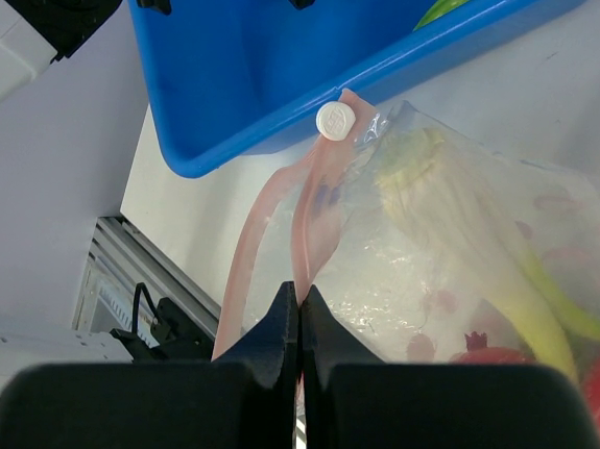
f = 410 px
the surface at x=462, y=99-to-surface at x=70, y=149 depth gap:
25.3 cm
camera proximity the surface at x=470, y=97 vs the surface at x=309, y=67:
the surface at x=470, y=97
camera distance difference the surface at x=27, y=318 vs the surface at x=53, y=161:
9.7 cm
